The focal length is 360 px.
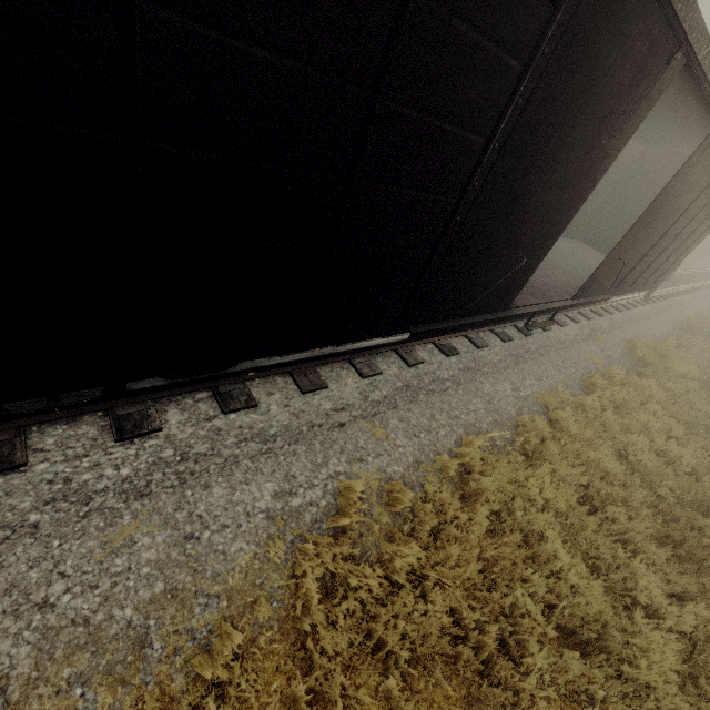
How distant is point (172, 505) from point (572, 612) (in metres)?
4.55

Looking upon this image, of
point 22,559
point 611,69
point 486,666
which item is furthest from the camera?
point 486,666

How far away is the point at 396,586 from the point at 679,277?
3144 centimetres

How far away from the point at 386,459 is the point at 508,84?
3.95 metres

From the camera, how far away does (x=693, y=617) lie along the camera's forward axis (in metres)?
4.35

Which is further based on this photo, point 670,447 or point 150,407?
point 670,447

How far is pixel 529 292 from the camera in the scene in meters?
7.02

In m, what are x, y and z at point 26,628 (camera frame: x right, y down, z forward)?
(-2.25, 1.87, 2.42)

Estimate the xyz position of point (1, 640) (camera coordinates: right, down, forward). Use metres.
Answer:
(-2.34, 1.89, 2.35)

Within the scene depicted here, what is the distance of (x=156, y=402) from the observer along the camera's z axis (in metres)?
3.88

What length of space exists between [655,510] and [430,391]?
4260 mm

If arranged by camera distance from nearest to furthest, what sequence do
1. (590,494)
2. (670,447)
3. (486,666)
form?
(486,666)
(590,494)
(670,447)

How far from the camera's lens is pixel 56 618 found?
98.8 inches

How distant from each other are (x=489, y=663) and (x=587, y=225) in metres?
15.1

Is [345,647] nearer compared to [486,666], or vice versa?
[345,647]

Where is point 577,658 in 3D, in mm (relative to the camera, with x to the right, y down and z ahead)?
(2242, 3058, 3578)

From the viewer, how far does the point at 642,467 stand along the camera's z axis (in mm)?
6566

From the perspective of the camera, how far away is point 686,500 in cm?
634

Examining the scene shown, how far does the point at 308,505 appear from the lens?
3.76m

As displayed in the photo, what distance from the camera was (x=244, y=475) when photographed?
3756 mm

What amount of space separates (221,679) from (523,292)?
7.02m

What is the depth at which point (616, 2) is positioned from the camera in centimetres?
276

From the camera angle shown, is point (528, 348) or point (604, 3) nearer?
point (604, 3)
